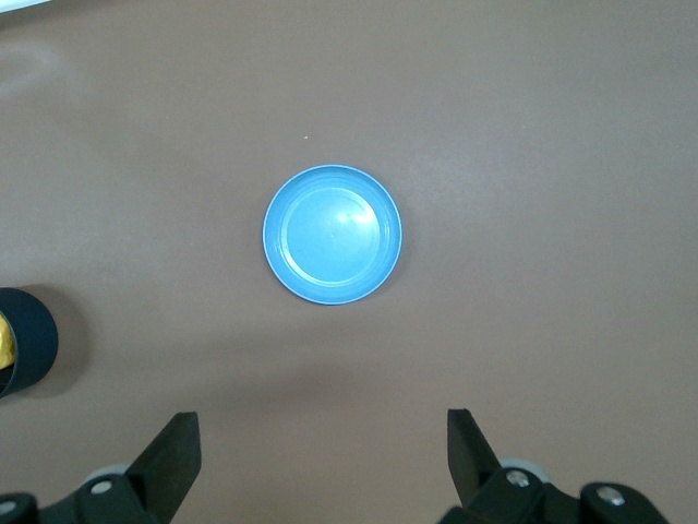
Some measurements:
Could you work out the distance between the surface at [641, 353] and the surface at [590, 143]?
about 31.4 cm
Tell me how far into the scene the surface at [591, 457] sits, measured from the camera.
about 62.0 cm
In this picture, how far from the camera is the surface at [483, 18]?
about 60.0 cm
